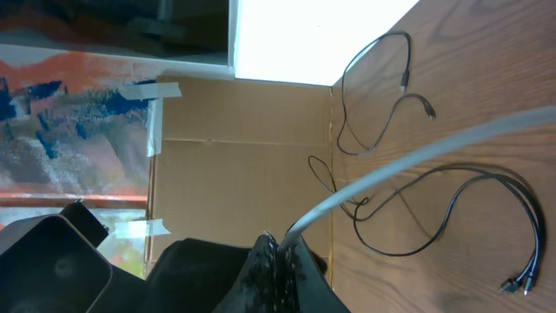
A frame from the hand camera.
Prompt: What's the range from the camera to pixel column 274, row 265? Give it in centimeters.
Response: 7.1cm

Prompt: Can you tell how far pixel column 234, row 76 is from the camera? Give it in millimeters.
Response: 965mm

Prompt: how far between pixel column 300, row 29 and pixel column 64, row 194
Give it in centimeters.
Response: 82.9cm

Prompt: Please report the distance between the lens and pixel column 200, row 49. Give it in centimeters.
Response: 95.0cm

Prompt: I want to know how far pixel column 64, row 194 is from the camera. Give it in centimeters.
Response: 84.2cm

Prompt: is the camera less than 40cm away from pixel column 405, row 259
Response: No

